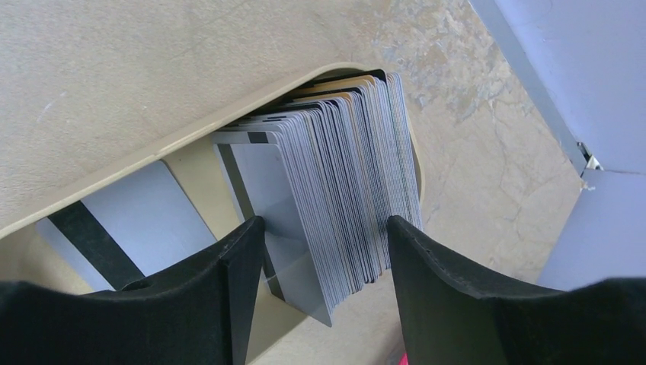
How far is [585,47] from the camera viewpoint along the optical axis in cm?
25.2

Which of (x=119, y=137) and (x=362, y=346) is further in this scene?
(x=362, y=346)

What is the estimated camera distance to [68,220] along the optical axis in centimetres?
13.8

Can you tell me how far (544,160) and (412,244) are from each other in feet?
0.91

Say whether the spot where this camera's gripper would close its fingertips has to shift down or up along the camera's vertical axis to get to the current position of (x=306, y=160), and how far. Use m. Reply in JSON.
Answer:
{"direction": "up", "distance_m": 0.025}

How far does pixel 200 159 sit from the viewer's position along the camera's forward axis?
160mm

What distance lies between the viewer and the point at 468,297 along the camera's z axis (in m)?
0.06

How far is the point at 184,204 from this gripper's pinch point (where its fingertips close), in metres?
0.07

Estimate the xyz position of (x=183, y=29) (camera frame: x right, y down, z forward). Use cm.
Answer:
(-6.4, -7.1, 14.5)

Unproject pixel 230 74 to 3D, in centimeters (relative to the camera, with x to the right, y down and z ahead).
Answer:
(-4.8, -5.5, 15.9)

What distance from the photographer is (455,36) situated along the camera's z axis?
0.736 ft

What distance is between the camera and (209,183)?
16.5 centimetres

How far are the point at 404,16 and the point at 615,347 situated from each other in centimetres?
20.6

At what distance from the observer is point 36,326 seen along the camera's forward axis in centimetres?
3.8

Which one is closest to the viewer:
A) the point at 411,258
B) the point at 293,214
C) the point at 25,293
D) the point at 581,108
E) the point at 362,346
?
the point at 25,293

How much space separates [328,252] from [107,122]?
10.8 cm

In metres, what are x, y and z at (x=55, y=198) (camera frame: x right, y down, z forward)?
(-0.107, 0.004, 0.128)

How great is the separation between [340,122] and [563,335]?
0.326ft

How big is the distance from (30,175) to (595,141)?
1.498 ft

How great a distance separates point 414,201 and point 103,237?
0.14 metres

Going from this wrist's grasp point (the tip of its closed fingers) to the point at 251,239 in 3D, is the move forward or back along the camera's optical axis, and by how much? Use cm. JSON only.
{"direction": "back", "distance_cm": 2.8}

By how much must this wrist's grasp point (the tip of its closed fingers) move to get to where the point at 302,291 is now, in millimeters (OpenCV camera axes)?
(-11, 34, 6)

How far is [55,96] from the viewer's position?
0.13m

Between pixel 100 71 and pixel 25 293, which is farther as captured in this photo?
pixel 100 71

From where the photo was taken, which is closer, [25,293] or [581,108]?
[25,293]

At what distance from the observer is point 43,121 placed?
12.8 centimetres

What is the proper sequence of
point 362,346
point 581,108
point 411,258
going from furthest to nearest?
point 581,108 > point 362,346 > point 411,258
